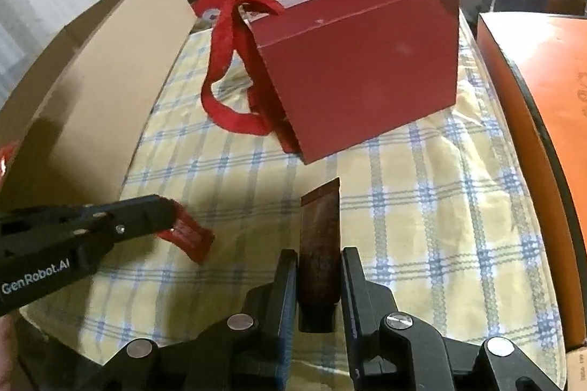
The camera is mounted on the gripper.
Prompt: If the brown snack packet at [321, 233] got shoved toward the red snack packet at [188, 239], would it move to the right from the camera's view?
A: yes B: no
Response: B

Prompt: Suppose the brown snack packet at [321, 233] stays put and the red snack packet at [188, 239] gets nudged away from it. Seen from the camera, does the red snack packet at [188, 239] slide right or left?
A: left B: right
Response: A

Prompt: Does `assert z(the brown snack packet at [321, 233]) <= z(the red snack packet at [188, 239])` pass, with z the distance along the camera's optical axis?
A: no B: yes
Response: B

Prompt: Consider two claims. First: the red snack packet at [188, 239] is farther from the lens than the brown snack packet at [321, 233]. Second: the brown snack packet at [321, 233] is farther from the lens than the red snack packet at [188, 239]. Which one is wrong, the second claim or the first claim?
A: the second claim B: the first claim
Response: A

